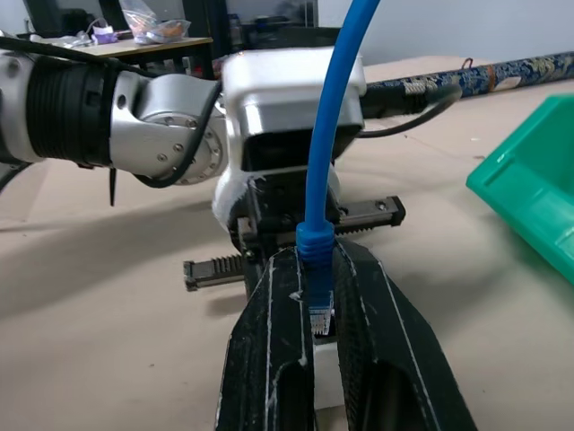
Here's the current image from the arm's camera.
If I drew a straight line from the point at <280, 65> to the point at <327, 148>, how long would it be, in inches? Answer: They're about 2.1in apart.
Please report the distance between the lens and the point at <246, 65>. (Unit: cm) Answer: 12.0cm from the camera.
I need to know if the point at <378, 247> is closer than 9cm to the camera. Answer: No.
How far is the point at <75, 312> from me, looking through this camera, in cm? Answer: Its depth is about 18.2cm.
